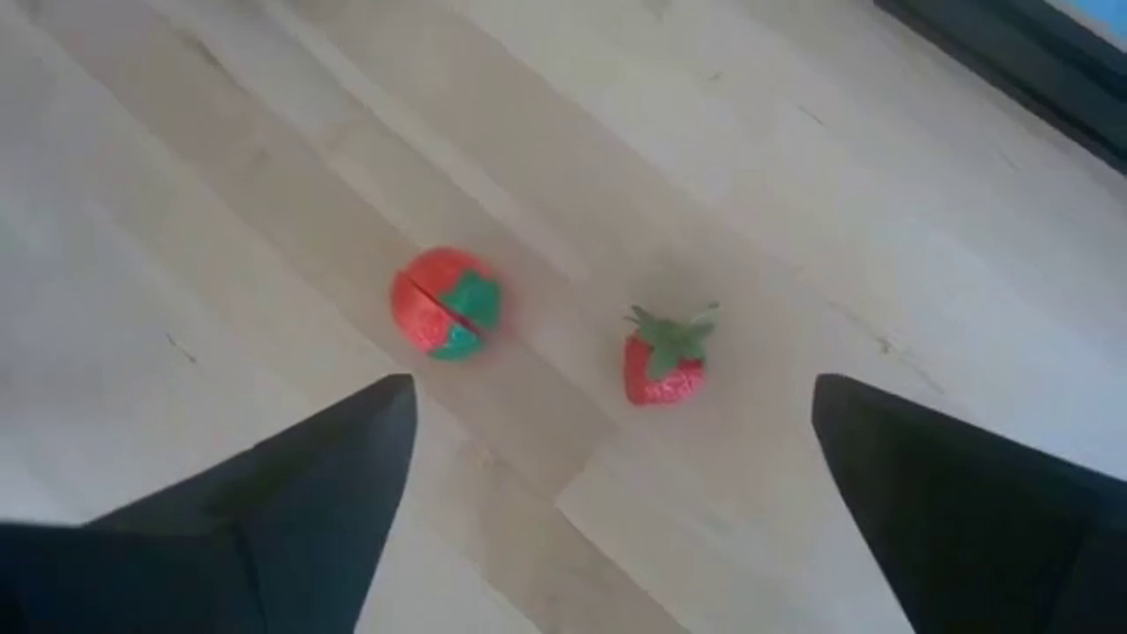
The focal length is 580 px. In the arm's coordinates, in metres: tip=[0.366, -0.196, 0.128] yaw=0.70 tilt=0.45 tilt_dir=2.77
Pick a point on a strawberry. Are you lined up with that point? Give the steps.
Strawberry: at (664, 363)
Going straight down, the gripper lands at: (655, 378)
Offset right in the picture ≈ 0.003 m
Offset up in the picture ≈ 0.005 m
Picture right, in the arm's axes = (cos(yaw), sin(yaw)) = (cos(0.70), sin(0.70)) = (0.765, 0.644)
Picture up, in the arm's axes = (-sin(yaw), cos(yaw)) = (-0.644, 0.765)
Move = offset right × picture right + offset up × picture up = 0.003 × (0.765, 0.644) + 0.005 × (-0.644, 0.765) = (-0.001, 0.006) m
Goal = tip + move = (0.366, -0.196) + (-0.001, 0.006) = (0.365, -0.190) m
Distance to move = √((-0.001)² + 0.006²) = 0.006 m
Lined up (within 0.02 m)? 0.006 < 0.02, so yes
